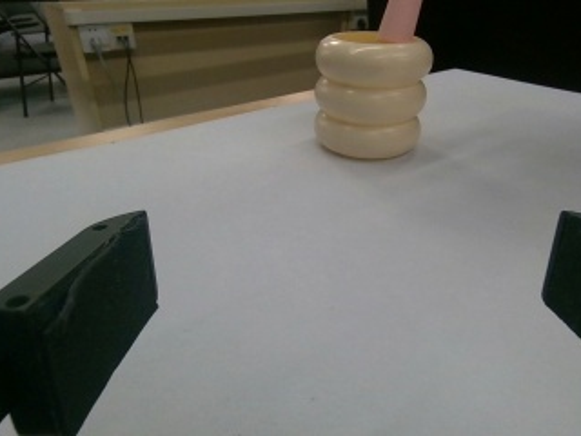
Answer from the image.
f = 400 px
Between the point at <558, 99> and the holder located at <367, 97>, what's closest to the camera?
holder located at <367, 97>
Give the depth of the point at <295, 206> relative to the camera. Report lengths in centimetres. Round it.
30
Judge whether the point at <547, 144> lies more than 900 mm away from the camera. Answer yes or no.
no
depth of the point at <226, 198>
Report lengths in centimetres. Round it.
31
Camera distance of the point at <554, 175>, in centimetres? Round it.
34
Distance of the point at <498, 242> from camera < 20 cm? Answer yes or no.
no
